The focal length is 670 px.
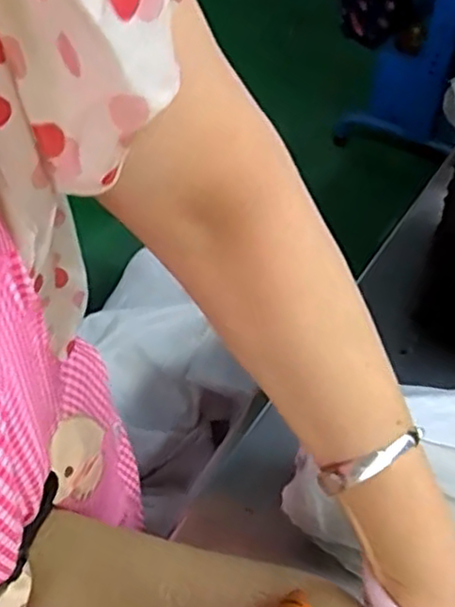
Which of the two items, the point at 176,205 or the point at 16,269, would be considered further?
the point at 176,205

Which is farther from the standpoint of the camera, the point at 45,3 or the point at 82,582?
the point at 82,582

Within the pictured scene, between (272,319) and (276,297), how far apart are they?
10mm

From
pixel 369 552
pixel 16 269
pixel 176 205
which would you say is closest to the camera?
pixel 16 269

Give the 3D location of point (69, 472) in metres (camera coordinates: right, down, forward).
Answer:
(-0.093, 0.100, 0.388)

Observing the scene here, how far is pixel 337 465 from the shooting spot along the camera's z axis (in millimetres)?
310

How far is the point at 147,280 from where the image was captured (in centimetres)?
107.6

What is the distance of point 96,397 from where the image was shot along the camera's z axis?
0.412 metres

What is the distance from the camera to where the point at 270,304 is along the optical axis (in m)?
0.281

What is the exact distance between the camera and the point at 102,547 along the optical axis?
38.7 centimetres

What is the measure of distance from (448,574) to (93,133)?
0.249 meters

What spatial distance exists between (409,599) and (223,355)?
0.526 metres

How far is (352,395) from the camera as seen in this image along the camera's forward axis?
287 mm

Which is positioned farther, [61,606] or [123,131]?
[61,606]

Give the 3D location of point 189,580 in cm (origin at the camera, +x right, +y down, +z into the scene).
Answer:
(-2.1, 15.5, 36.5)

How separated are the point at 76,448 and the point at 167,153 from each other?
20.5cm

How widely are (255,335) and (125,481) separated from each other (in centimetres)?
26.0

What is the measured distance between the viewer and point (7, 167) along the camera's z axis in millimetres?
195

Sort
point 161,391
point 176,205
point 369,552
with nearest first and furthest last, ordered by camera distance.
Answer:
point 176,205, point 369,552, point 161,391

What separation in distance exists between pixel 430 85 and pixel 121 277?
82.5cm

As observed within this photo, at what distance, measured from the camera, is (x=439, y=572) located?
0.990 feet

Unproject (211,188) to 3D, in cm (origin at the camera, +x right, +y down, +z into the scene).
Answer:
(-0.6, -4.4, 26.5)

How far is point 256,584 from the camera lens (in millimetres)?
352
